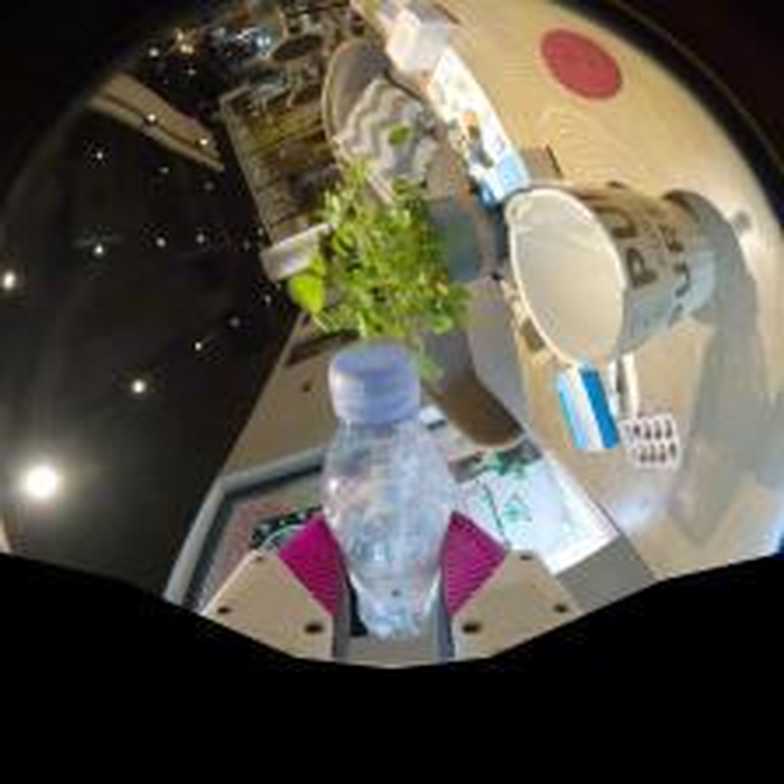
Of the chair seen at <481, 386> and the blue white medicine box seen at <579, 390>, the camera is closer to the blue white medicine box.
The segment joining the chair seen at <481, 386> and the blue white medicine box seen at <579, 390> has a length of 1158 millimeters.
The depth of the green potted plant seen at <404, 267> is 333 millimeters.
